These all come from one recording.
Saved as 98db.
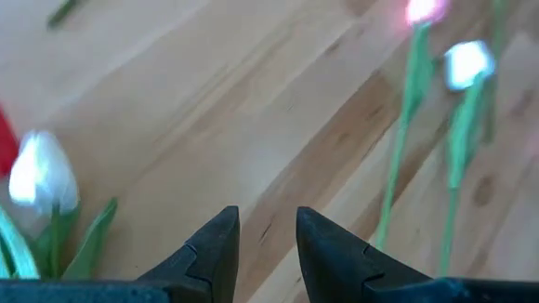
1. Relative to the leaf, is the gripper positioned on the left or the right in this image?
Right
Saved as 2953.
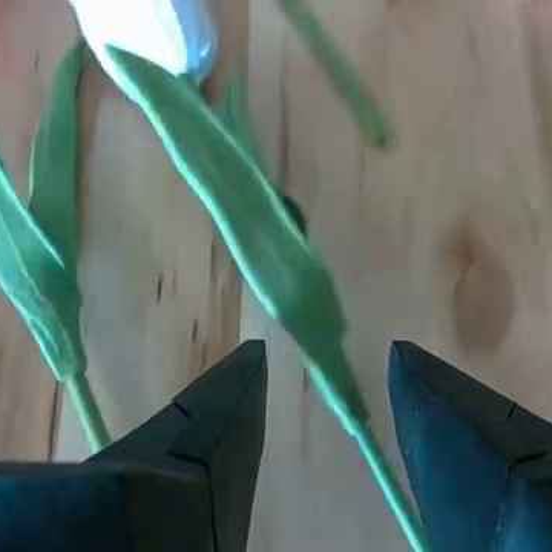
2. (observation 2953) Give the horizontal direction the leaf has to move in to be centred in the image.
Right
